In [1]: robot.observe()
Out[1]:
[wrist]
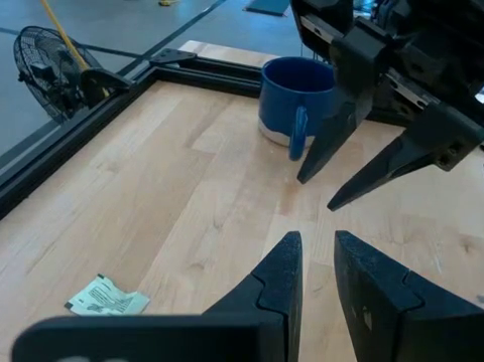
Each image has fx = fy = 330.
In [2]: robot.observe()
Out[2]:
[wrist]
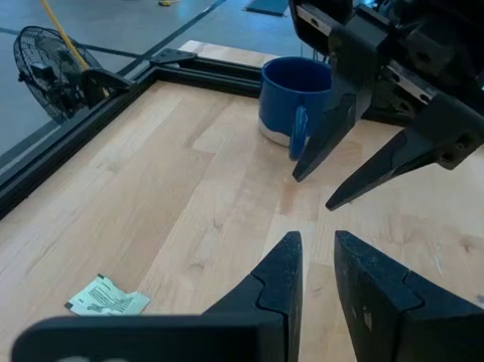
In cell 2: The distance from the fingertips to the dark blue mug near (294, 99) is 29.8 cm.
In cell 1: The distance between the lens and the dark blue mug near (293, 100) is 38.5 cm.
